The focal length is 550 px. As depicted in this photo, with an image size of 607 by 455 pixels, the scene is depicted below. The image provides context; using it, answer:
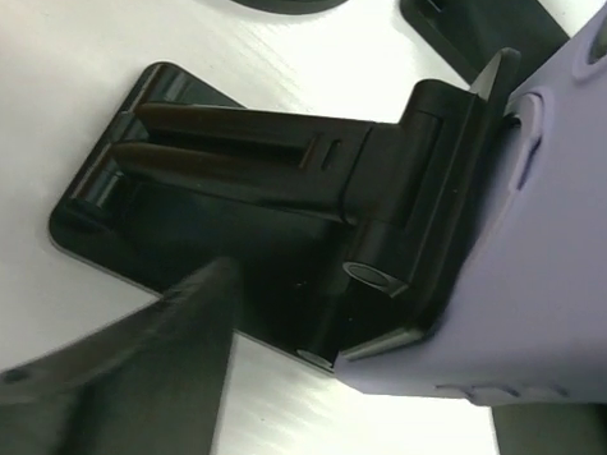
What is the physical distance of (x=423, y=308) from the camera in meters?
0.093

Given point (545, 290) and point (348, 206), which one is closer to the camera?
point (545, 290)

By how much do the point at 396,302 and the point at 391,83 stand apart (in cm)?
15.2

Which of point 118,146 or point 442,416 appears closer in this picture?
point 118,146

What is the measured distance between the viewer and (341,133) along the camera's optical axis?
0.119 metres

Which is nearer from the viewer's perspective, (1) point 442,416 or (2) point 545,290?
(2) point 545,290

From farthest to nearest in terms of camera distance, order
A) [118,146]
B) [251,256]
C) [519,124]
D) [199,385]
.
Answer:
[251,256]
[118,146]
[199,385]
[519,124]

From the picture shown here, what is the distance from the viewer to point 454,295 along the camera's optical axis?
95mm

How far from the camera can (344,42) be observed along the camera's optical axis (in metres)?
0.227

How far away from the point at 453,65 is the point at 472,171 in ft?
0.558

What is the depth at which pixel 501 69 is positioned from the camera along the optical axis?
0.334 feet

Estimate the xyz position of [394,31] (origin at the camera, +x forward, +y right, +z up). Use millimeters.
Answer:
(239, 40, 87)

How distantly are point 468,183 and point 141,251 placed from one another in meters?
0.112

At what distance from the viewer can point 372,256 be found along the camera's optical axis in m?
0.097

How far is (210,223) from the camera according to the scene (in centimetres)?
18.6

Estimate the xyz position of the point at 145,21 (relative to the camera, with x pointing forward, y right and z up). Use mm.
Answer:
(194, -55, 72)

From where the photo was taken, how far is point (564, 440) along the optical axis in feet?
0.265

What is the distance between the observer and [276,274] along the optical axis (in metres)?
0.193

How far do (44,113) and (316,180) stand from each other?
0.344ft

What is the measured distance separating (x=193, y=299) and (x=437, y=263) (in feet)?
0.164

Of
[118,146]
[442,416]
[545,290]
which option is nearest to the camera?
[545,290]

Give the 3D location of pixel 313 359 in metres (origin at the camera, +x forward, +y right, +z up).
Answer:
(0.185, 0.004, -0.043)
